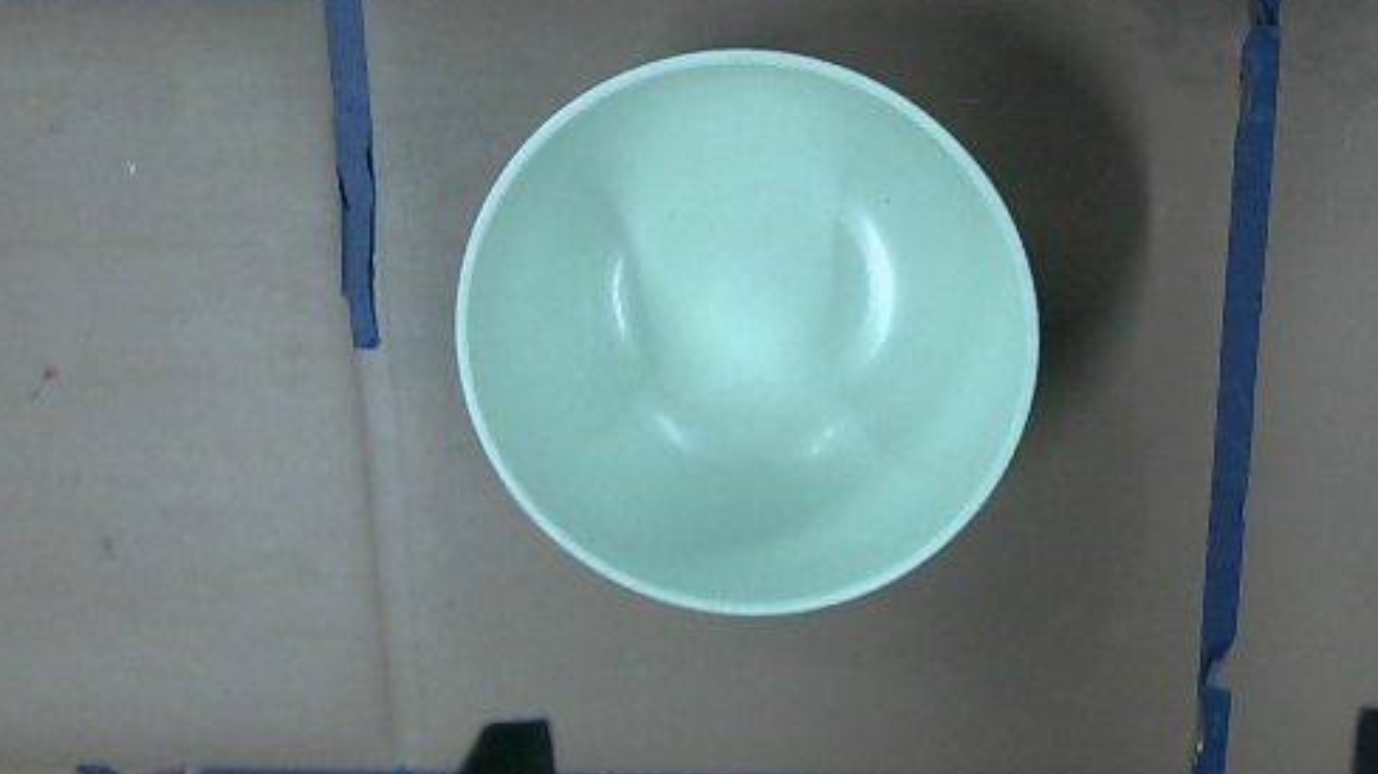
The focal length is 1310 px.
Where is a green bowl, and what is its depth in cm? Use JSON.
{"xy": [746, 309], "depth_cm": 35.3}
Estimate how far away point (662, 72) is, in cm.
28.8
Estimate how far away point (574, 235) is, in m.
0.335
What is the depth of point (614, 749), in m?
0.391
